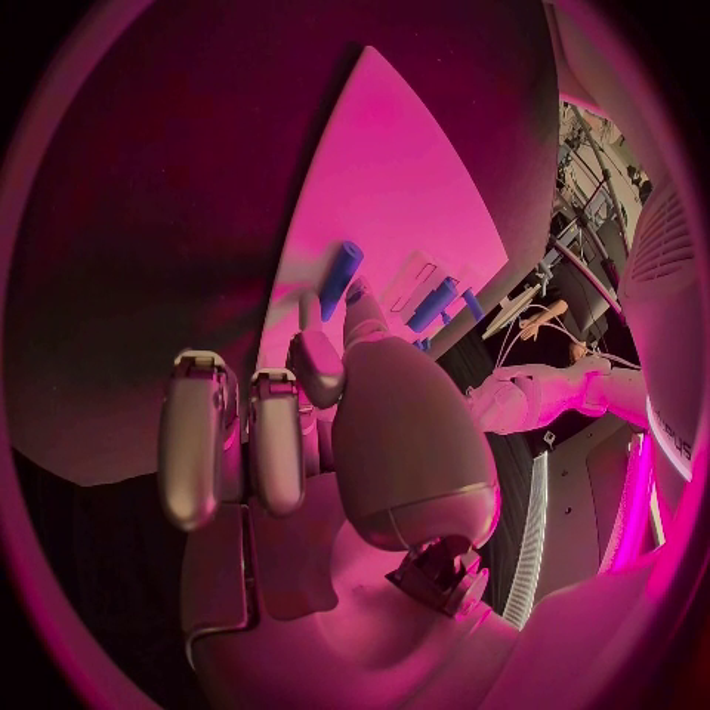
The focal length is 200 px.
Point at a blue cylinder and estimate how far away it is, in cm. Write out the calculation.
Location: (444, 295)
Endpoints: (410, 327), (455, 282)
Size in the image = √((455 − 410)² + (327 − 282)²) = 64 px
Real size ≈ 6.3 cm
Distance from the camera = focal length × real size / size in the image = 200 × 6.3 / 64 = 19.7 cm
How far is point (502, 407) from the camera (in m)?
0.304
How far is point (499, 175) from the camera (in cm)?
12.0
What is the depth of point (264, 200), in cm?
7.6
